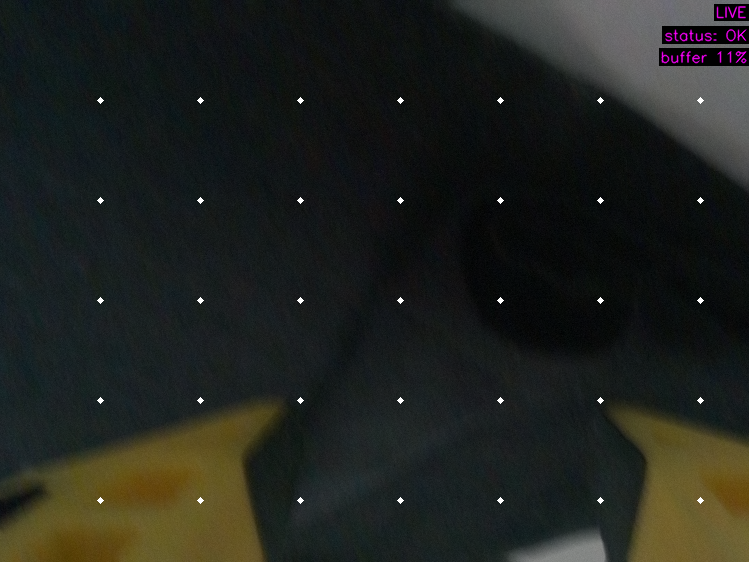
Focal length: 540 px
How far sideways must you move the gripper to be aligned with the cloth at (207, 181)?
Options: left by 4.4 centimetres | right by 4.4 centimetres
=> left by 4.4 centimetres
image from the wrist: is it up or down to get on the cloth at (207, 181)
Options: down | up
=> up
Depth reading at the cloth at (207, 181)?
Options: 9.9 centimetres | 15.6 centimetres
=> 9.9 centimetres
